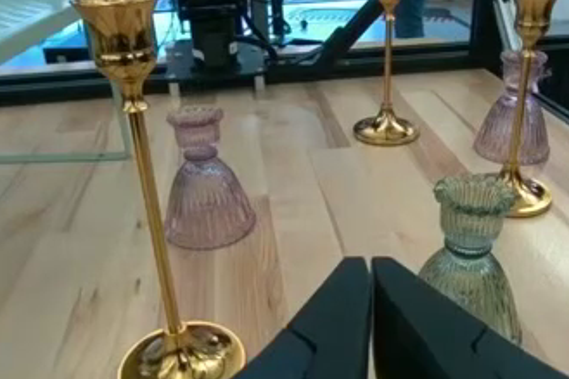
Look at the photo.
If a pan meant to centre the gold stem at x=134, y=102 went the right way but far too far, which edge of the view would the gold stem at x=134, y=102 drift toward, left or right?
=> Right
Suppose a fan blew on the gold stem at x=134, y=102 from the side that faces the centre of the picture. Which way would it get pushed, right or left?
=> Left
